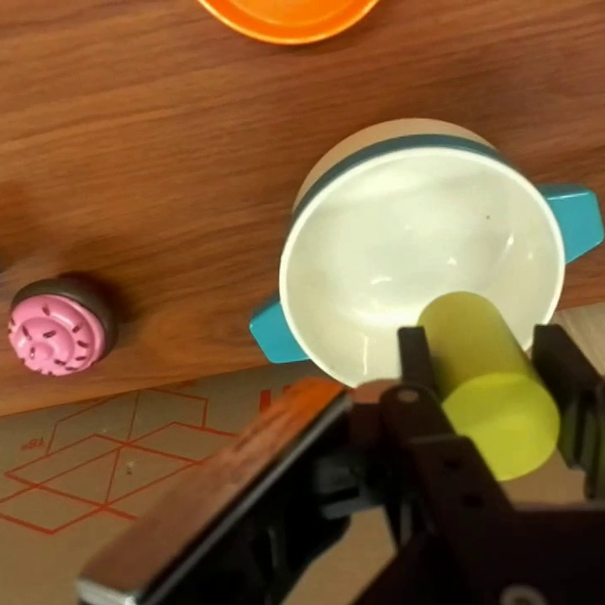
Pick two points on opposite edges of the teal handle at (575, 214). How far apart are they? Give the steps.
True size ≈ 3.2 cm
Opposite edges: (564, 184), (589, 251)
Apparent size = sqrt((589 - 564)^2 + (251 - 184)^2) = 72 px
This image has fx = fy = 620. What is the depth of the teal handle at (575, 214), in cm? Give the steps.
Depth = focal length * true size / apparent size = 620 * 3.2 / 72 = 27.6 cm
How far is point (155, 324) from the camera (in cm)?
34.2
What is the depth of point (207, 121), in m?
0.288
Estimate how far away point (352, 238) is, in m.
0.317
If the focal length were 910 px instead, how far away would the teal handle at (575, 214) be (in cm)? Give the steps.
Depth = focal length * true size / apparent size = 910 * 3.2 / 72 = 40.4 cm
